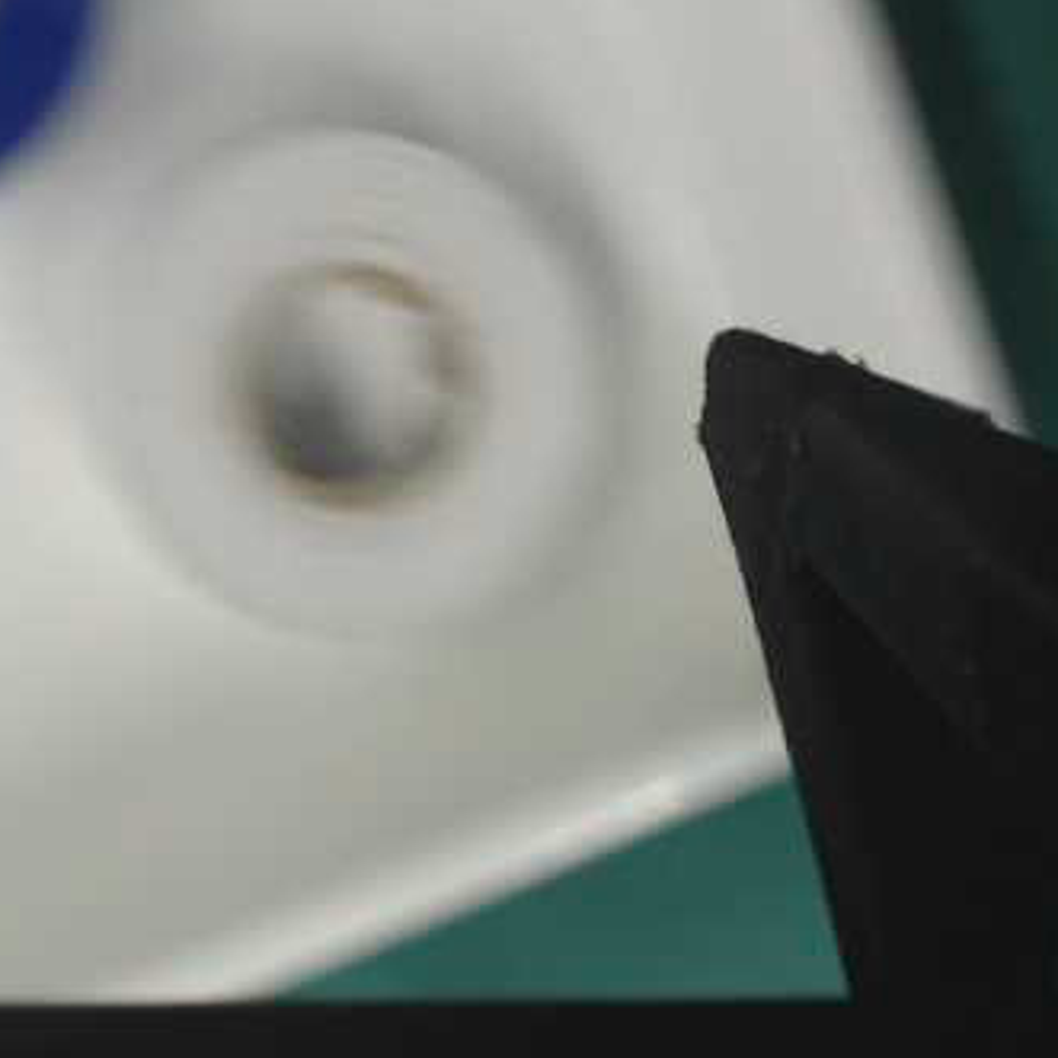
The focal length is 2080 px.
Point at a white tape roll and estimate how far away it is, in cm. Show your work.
Pixel: (365, 401)
Edges: (365, 132), (365, 634)
Size in the image = 634 - 132 = 502 px
True size ≈ 7.3 cm
Distance = focal length * true size / size in the image = 2080 * 7.3 / 502 = 30.2 cm
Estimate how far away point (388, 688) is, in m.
0.323
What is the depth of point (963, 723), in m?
0.105
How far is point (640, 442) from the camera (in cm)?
33.2
